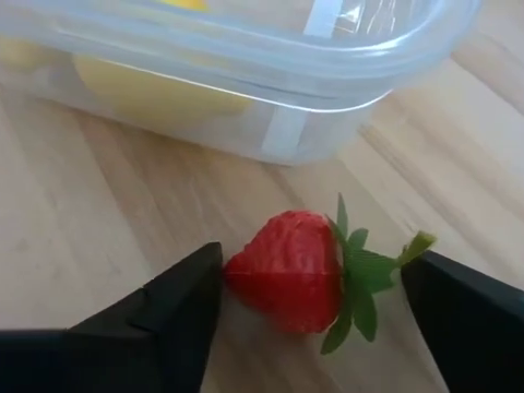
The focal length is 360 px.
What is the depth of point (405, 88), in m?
0.140
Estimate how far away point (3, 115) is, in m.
0.138
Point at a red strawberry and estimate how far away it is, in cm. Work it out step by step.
Location: (284, 272)
Edge pixels: (258, 233), (337, 313)
Apparent size = √((337 - 258)² + (313 - 233)²) = 112 px
Actual size ≈ 2.8 cm
Depth = focal length × actual size / apparent size = 360 × 2.8 / 112 = 9.0 cm
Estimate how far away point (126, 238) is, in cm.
11.6
